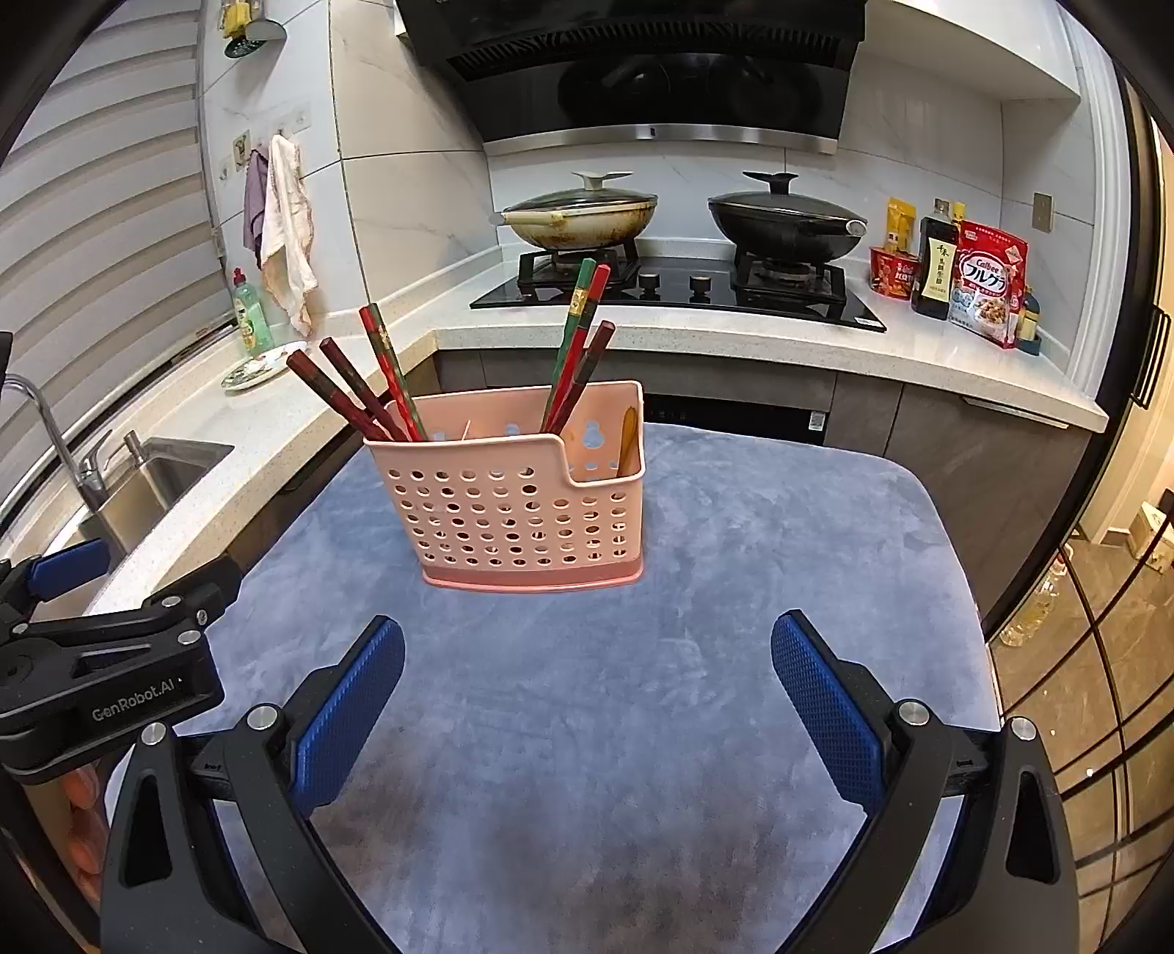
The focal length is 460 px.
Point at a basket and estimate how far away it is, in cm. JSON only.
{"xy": [503, 508], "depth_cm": 30.8}
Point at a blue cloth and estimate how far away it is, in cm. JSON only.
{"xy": [601, 770], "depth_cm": 24.5}
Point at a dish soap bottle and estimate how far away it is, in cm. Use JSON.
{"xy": [250, 319], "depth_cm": 76.3}
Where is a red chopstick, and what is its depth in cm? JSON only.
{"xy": [605, 329], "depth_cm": 21.7}
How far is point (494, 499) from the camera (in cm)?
30.0
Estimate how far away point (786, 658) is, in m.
0.108
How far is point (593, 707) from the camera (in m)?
0.280
